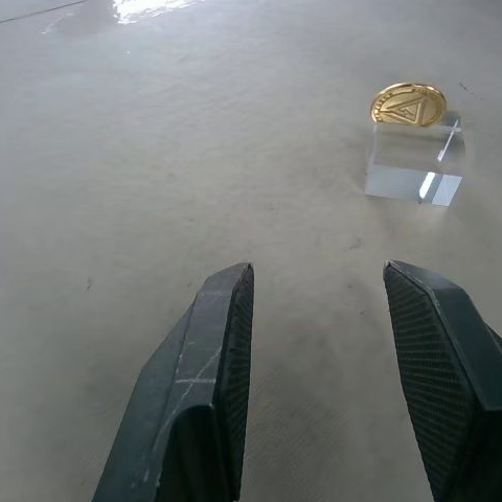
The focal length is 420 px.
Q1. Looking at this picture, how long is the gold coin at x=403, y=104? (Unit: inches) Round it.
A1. Somewhere around 1 in.

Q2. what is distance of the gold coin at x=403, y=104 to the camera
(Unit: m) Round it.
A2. It's about 0.16 m away.

